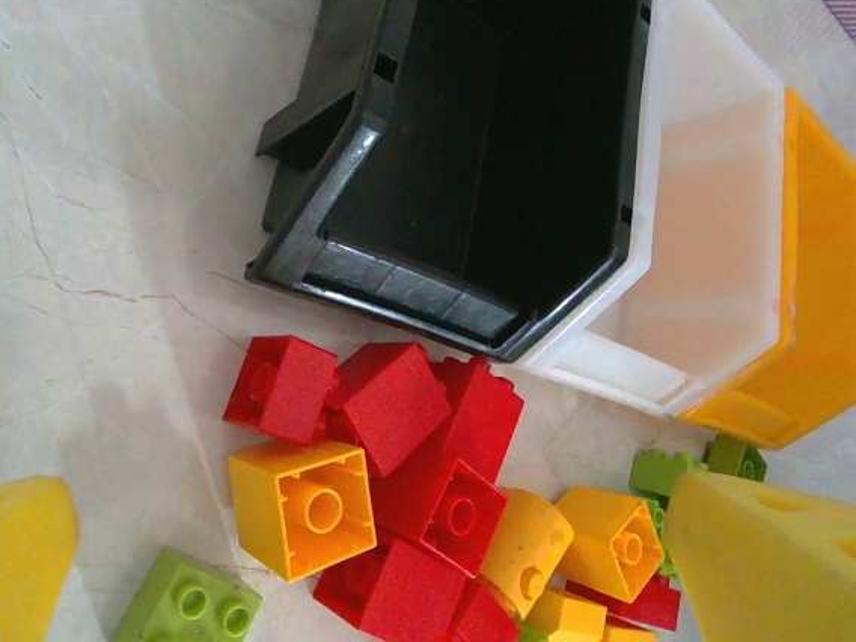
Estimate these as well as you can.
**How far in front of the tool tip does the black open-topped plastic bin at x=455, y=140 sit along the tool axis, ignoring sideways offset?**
8.3 in in the pointing direction.

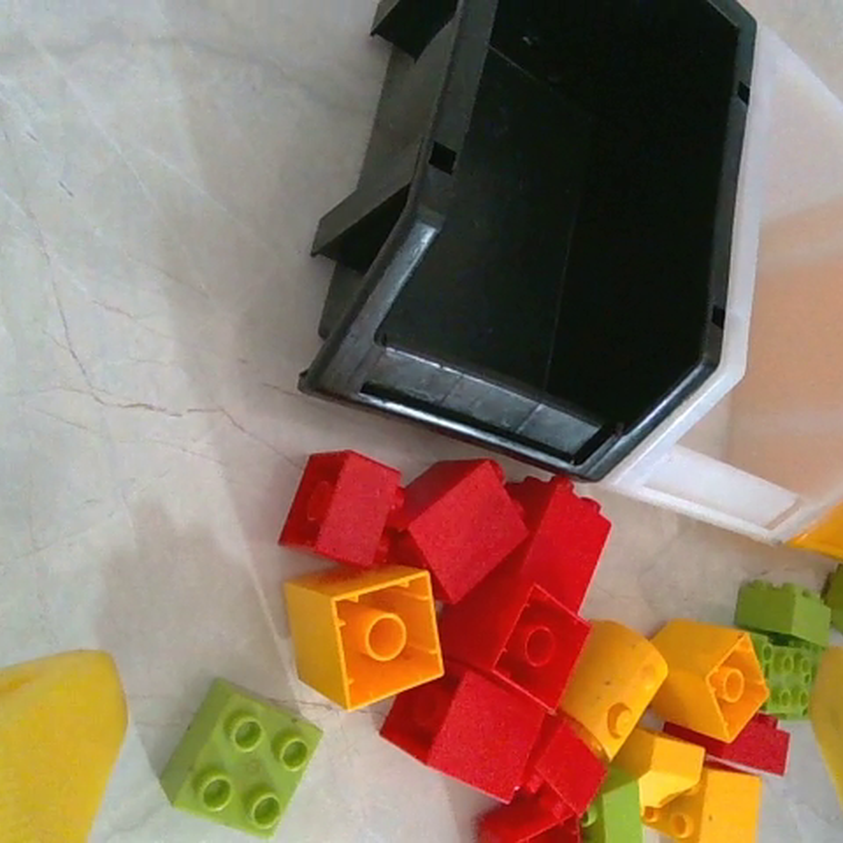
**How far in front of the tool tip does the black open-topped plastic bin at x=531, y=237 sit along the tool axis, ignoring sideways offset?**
8.8 in in the pointing direction.

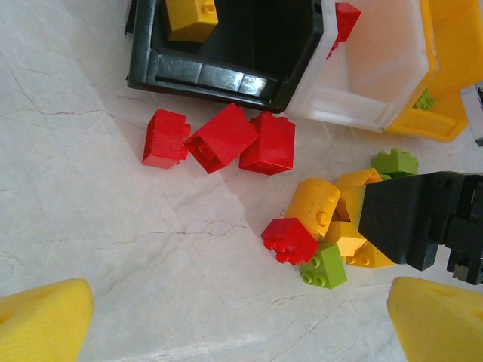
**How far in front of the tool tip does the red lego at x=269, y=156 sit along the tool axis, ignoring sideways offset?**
5.5 in in the pointing direction.

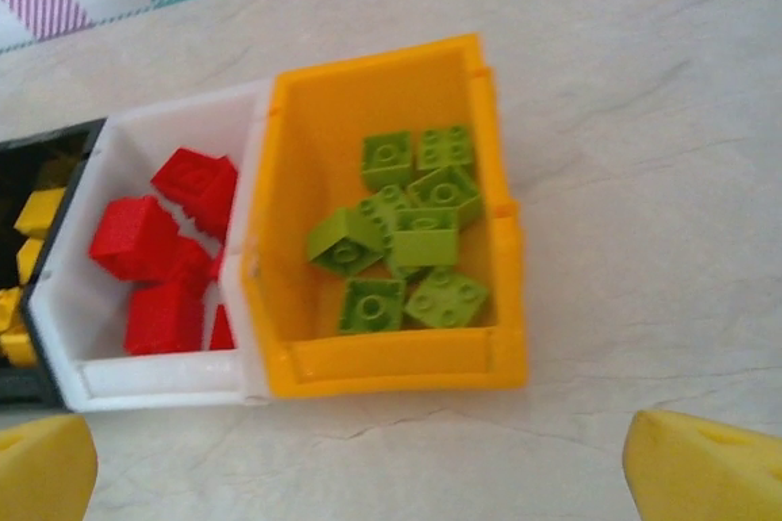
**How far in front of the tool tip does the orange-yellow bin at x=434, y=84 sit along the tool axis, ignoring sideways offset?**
9.6 in in the pointing direction.

